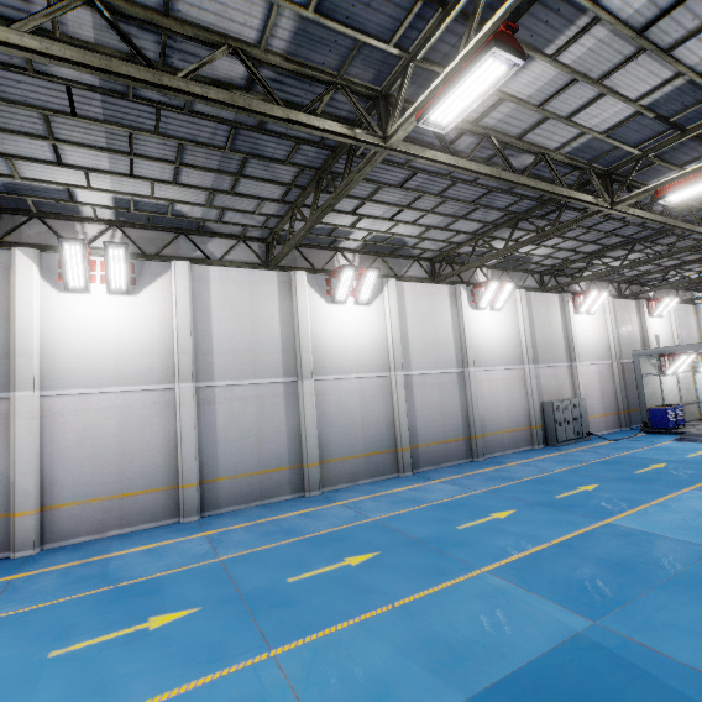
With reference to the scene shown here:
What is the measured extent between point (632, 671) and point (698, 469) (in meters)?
12.1

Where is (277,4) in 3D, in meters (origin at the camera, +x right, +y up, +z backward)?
(-1.06, 5.01, -5.77)

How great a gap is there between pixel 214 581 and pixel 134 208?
10.0 metres

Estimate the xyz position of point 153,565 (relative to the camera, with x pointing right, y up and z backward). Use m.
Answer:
(-4.35, -4.74, -8.68)

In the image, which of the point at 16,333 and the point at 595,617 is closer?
the point at 595,617

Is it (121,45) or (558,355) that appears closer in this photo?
(121,45)

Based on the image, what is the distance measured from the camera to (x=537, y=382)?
66.5ft

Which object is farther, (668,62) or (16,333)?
(16,333)

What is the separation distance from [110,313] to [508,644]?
12.3 metres

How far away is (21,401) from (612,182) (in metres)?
17.8

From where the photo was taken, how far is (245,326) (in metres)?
13.5

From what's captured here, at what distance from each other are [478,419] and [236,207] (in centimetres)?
1314

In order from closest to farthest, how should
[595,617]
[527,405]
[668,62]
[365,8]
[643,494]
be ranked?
[595,617], [365,8], [668,62], [643,494], [527,405]

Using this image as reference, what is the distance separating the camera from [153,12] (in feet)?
18.9

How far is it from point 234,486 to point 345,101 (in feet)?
36.3

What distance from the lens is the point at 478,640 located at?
5.30 meters

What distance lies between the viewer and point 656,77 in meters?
7.89

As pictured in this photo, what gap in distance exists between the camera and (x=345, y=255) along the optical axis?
623 inches

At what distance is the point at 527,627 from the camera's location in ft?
18.1

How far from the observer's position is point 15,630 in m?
6.44

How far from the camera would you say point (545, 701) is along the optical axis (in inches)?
166

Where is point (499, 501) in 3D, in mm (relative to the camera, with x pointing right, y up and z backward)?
(4309, -4353, -11392)

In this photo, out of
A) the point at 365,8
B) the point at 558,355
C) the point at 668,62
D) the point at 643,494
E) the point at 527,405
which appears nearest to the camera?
the point at 365,8
